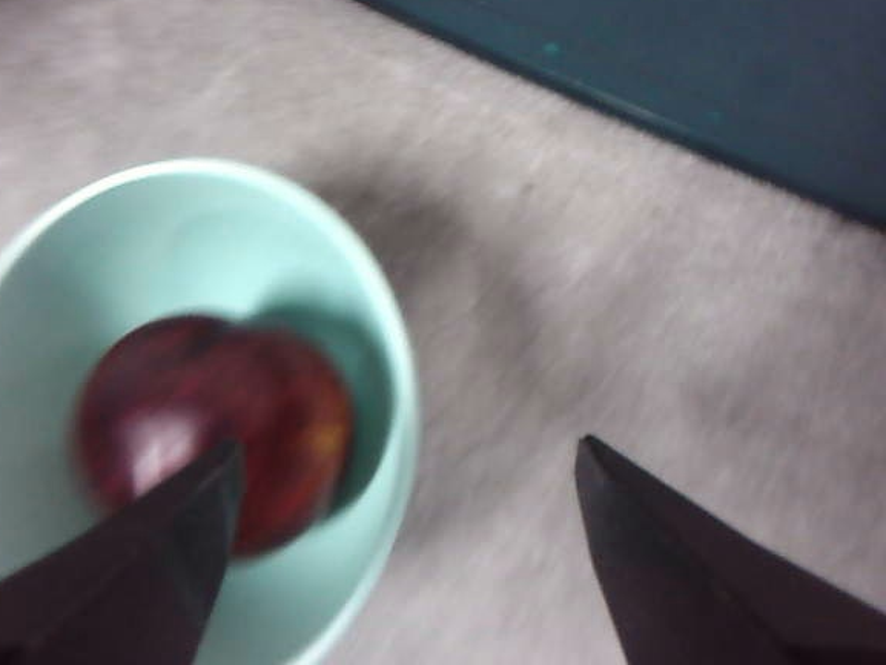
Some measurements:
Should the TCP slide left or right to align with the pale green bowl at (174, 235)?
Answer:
Left.
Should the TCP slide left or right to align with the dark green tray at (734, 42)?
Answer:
Right.
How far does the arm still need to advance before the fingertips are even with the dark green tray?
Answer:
9.4cm.
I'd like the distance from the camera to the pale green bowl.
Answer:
18.1cm.
